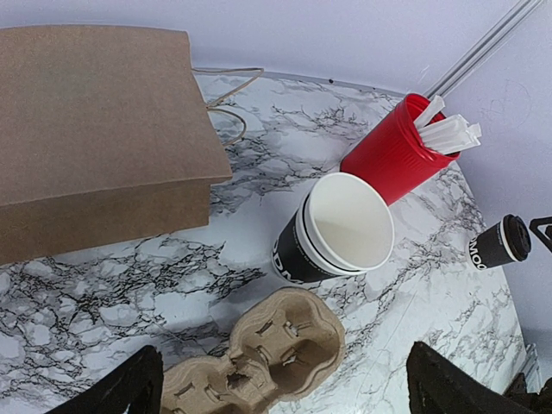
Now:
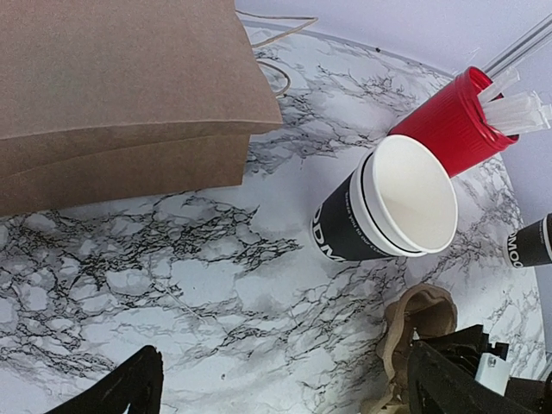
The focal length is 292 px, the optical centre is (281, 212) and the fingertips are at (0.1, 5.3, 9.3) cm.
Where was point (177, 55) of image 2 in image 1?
[143, 124]
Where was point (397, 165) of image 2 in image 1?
[332, 200]
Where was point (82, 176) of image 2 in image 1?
[72, 227]
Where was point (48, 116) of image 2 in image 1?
[45, 184]
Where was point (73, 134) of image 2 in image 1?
[66, 198]
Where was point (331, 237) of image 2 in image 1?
[287, 264]
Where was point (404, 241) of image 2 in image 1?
[342, 263]
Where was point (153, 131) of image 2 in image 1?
[129, 192]
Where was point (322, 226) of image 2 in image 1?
[279, 255]
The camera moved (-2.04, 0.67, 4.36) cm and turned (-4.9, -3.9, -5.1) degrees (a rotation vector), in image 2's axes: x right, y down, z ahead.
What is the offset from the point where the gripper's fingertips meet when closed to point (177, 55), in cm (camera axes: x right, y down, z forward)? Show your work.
Same point in image 1: (143, 124)
Lens distortion: too large to triangulate
Depth by eye ≈ 16.9 cm
Right of the camera ≈ -7.0 cm
Down from the camera ≈ -10.6 cm
From the fingertips = (right, down, depth) − fingertips = (-7.0, -10.6, 16.9) − (0.1, 5.3, 9.3) = (-7.1, -15.9, 7.6) cm
Would the fingertips close on that exact spot? no
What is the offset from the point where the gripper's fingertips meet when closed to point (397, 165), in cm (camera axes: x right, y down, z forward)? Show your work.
Same point in image 1: (332, 200)
Lens distortion: too large to triangulate
Depth by eye ≈ 22.7 cm
Right of the camera ≈ 9.6 cm
Down from the camera ≈ -4.0 cm
From the fingertips = (right, down, depth) − fingertips = (9.6, -4.0, 22.7) − (0.1, 5.3, 9.3) = (9.5, -9.3, 13.4) cm
Would the fingertips close on that exact spot? no
